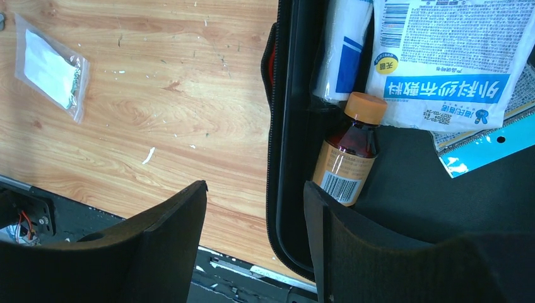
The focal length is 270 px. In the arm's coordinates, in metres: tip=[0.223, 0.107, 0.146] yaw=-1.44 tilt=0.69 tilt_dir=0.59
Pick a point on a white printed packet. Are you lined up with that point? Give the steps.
White printed packet: at (453, 45)
Going straight down, the gripper lands at: (279, 161)
Error right in the picture ≈ 0.103 m
Error up in the picture ≈ 0.077 m
Picture right, in the arm's axes = (cos(yaw), sin(yaw)) = (cos(-1.44), sin(-1.44)) = (0.130, -0.991)
Picture up, in the arm's axes = (-sin(yaw), cos(yaw)) = (0.991, 0.130)
Move = error right × picture right + error up × picture up = 0.103 × (0.130, -0.991) + 0.077 × (0.991, 0.130) = (0.090, -0.092) m
New position = tip + move = (0.223, 0.107) + (0.090, -0.092) = (0.313, 0.015) m
Distance to move = √(0.090² + (-0.092)²) = 0.129 m
Lined up (within 0.02 m)? 0.129 ≥ 0.02, so no
